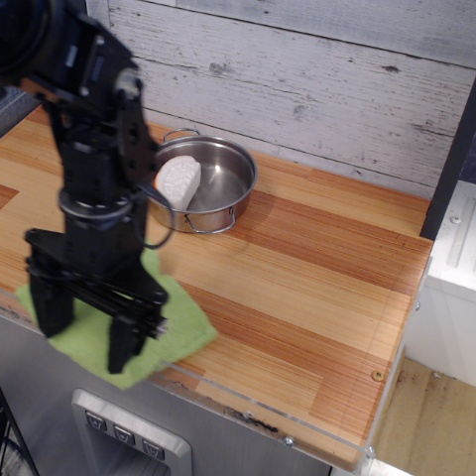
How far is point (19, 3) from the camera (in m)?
0.204
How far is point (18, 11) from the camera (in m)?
0.204
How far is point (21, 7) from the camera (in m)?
0.205
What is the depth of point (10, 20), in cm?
20.2
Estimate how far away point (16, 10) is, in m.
0.203
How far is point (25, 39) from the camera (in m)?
0.204
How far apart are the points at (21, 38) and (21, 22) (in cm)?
0.6
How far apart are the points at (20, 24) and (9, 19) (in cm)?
0.4
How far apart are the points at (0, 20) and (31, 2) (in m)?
0.013
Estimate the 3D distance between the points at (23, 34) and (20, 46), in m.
0.004
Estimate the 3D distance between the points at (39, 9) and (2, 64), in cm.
2.3
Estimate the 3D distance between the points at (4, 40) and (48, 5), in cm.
2.0
